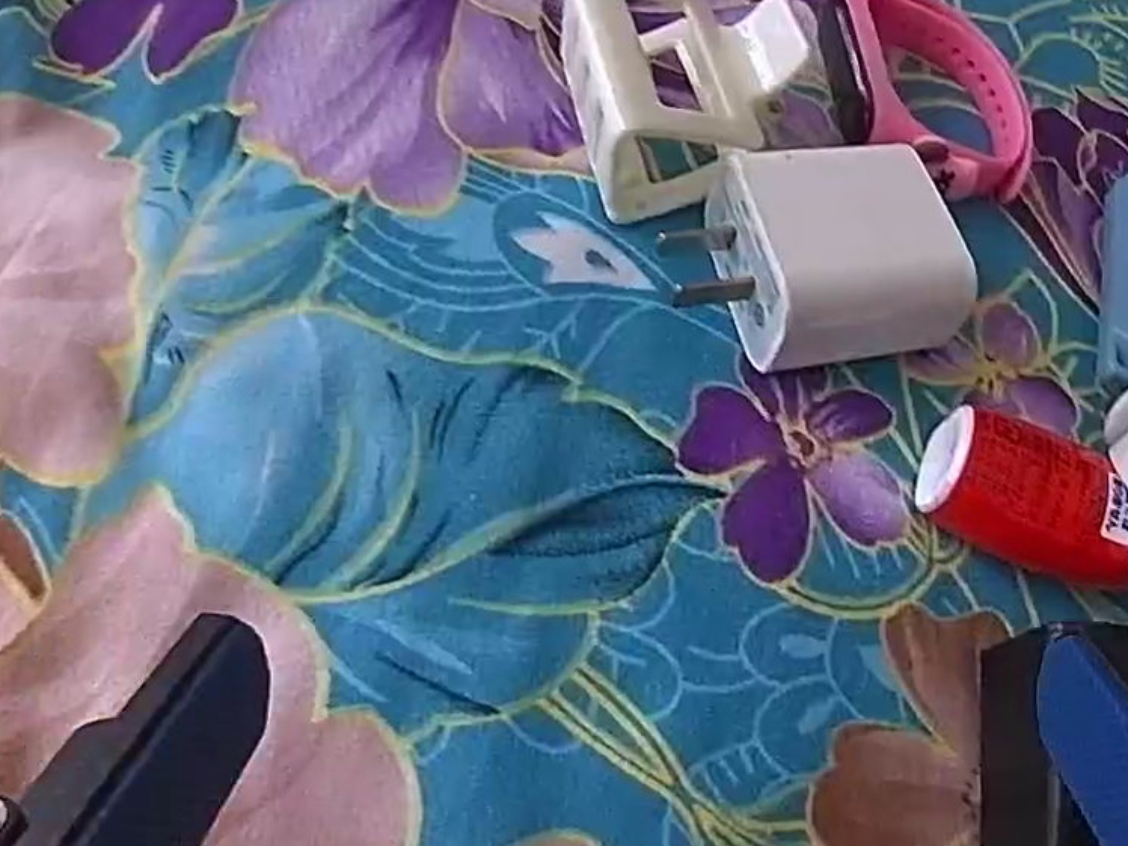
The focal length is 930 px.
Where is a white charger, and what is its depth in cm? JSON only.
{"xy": [842, 258], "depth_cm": 16.8}
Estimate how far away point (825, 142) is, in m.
0.216
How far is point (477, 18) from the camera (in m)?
0.219
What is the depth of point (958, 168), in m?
0.202
